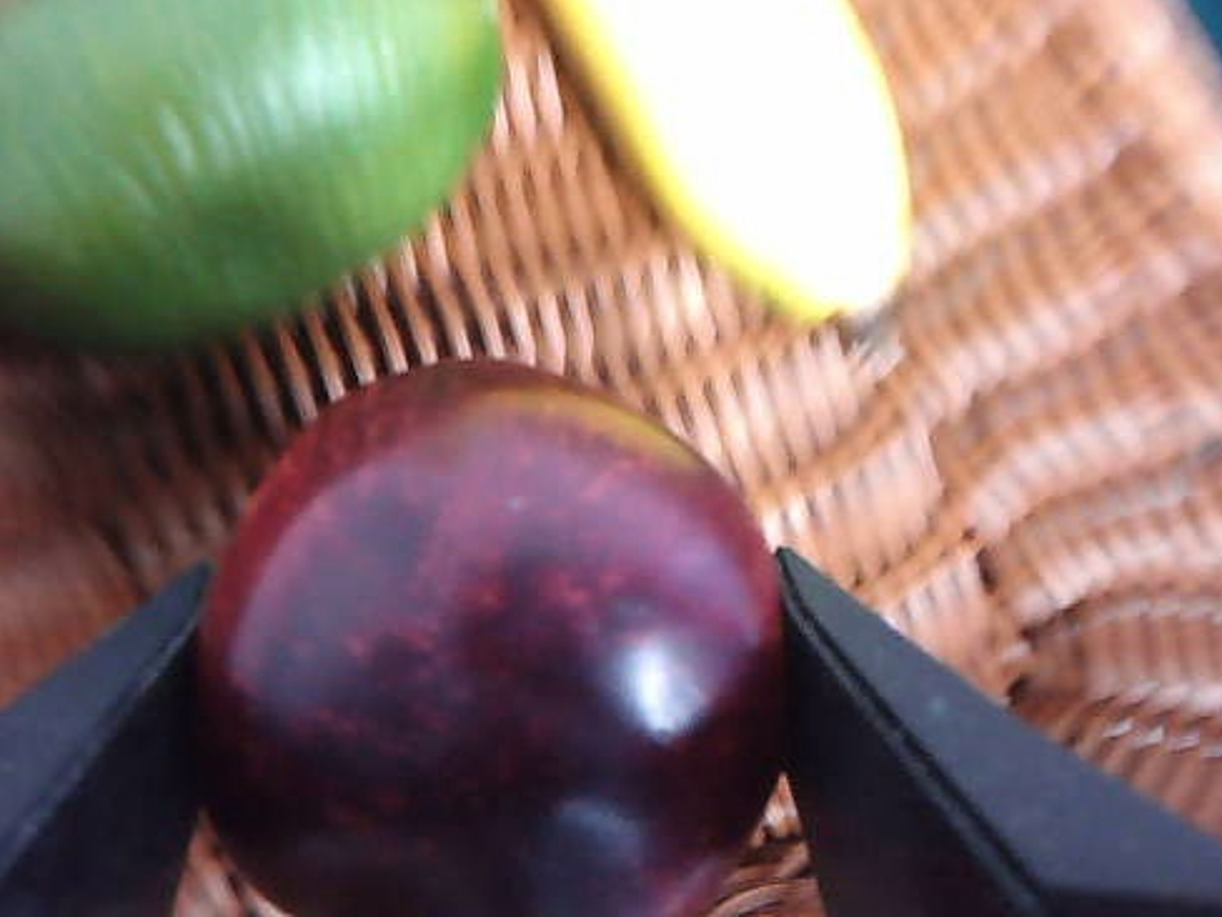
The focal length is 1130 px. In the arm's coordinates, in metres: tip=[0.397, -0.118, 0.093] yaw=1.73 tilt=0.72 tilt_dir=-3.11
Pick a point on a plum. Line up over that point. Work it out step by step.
Plum: at (492, 642)
Where the gripper would land: (506, 590)
Offset right in the picture ~ -0.004 m
Offset up in the picture ~ -0.008 m
Picture right, in the arm's axes = (cos(yaw), sin(yaw)) = (cos(1.73), sin(1.73)) = (-0.159, 0.987)
Picture up, in the arm's axes = (-sin(yaw), cos(yaw)) = (-0.987, -0.159)
Move = offset right * picture right + offset up * picture up = -0.004 * (-0.159, 0.987) + (-0.008) * (-0.987, -0.159) = (0.009, -0.003) m
Goal = tip + move = (0.397, -0.118) + (0.009, -0.003) = (0.406, -0.121) m
Length of the move = sqrt(0.009**2 + (-0.003)**2) = 0.009 m
Lined up before moving (within 0.02 m)? 0.009 < 0.02, so yes
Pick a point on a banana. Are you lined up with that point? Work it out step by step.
Banana: at (679, 16)
Where the gripper would land: (506, 590)
Offset right in the picture ~ 0.029 m
Offset up in the picture ~ 0.085 m
Picture right, in the arm's axes = (cos(yaw), sin(yaw)) = (cos(1.73), sin(1.73)) = (-0.159, 0.987)
Picture up, in the arm's axes = (-sin(yaw), cos(yaw)) = (-0.987, -0.159)
Move = offset right * picture right + offset up * picture up = 0.029 * (-0.159, 0.987) + 0.085 * (-0.987, -0.159) = (-0.089, 0.015) m
Goal = tip + move = (0.397, -0.118) + (-0.089, 0.015) = (0.308, -0.103) m
Length of the move = sqrt((-0.089)**2 + 0.015**2) = 0.090 m
Lined up (within 0.02 m)? 0.090 >= 0.02, so no
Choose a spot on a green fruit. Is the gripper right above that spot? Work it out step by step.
Green fruit: at (204, 116)
Where the gripper would land: (506, 590)
Offset right in the picture ~ -0.037 m
Offset up in the picture ~ 0.057 m
Picture right, in the arm's axes = (cos(yaw), sin(yaw)) = (cos(1.73), sin(1.73)) = (-0.159, 0.987)
Picture up, in the arm's axes = (-sin(yaw), cos(yaw)) = (-0.987, -0.159)
Move = offset right * picture right + offset up * picture up = -0.037 * (-0.159, 0.987) + 0.057 * (-0.987, -0.159) = (-0.050, -0.046) m
Goal = tip + move = (0.397, -0.118) + (-0.050, -0.046) = (0.347, -0.164) m
Length of the move = sqrt((-0.050)**2 + (-0.046)**2) = 0.068 m
Lined up (within 0.02 m)? 0.068 >= 0.02, so no
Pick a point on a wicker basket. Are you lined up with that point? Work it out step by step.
Wicker basket: at (1080, 341)
Where the gripper would land: (506, 590)
Offset right in the picture ~ 0.089 m
Offset up in the picture ~ 0.039 m
Picture right, in the arm's axes = (cos(yaw), sin(yaw)) = (cos(1.73), sin(1.73)) = (-0.159, 0.987)
Picture up, in the arm's axes = (-sin(yaw), cos(yaw)) = (-0.987, -0.159)
Move = offset right * picture right + offset up * picture up = 0.089 * (-0.159, 0.987) + 0.039 * (-0.987, -0.159) = (-0.053, 0.082) m
Goal = tip + move = (0.397, -0.118) + (-0.053, 0.082) = (0.344, -0.036) m
Length of the move = sqrt((-0.053)**2 + 0.082**2) = 0.098 m
Lined up (within 0.02 m)? 0.098 >= 0.02, so no
